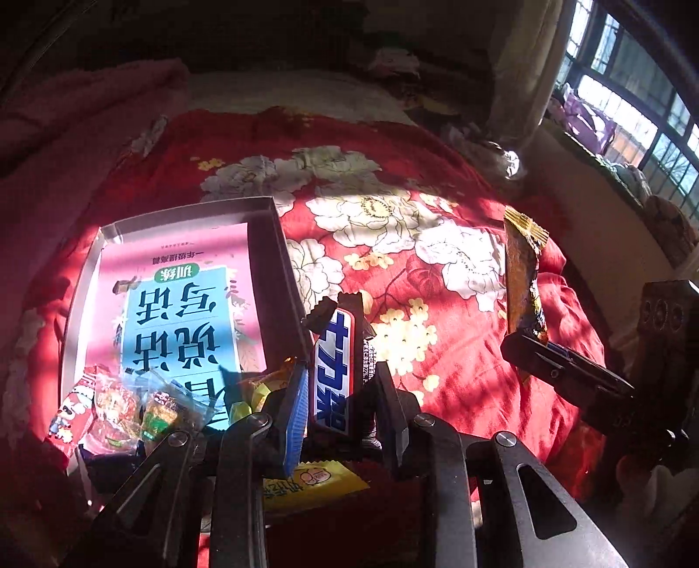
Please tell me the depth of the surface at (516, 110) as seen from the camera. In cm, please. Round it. 110
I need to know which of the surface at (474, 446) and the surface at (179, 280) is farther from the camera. surface at (179, 280)
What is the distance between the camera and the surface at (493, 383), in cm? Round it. 23
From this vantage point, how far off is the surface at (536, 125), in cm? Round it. 105
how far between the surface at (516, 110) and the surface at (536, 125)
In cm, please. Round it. 16
